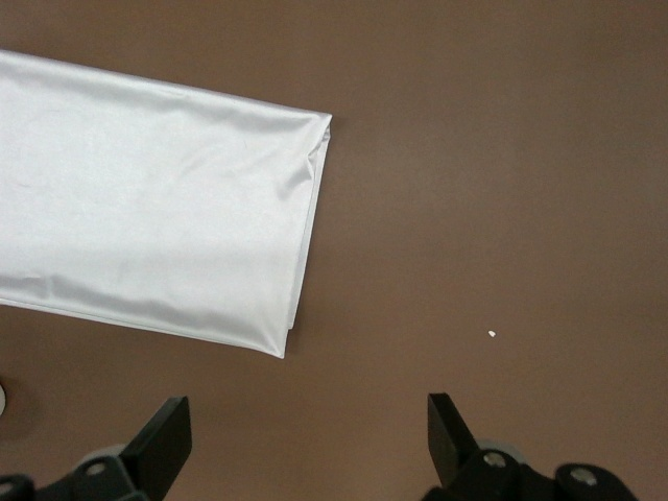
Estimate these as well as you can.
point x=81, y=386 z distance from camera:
59.9 cm
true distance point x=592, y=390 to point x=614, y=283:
16.6 cm
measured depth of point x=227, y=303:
58.1 cm
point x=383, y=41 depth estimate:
55.7 cm
